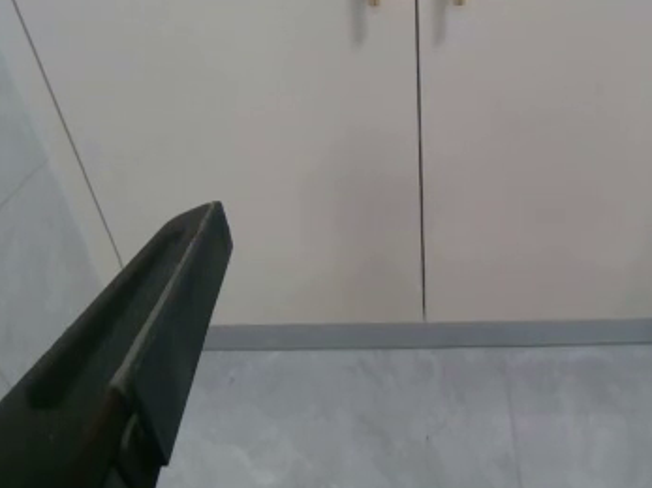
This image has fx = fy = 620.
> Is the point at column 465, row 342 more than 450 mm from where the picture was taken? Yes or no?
Yes
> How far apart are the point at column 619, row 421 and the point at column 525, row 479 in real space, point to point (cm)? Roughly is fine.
Just about 17 cm.
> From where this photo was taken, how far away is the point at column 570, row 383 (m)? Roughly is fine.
0.90 m from the camera.
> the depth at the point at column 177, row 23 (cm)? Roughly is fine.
65 cm.
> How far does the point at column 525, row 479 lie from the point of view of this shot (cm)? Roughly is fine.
Around 79 cm.
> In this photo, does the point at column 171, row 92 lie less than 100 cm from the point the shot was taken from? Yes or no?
Yes
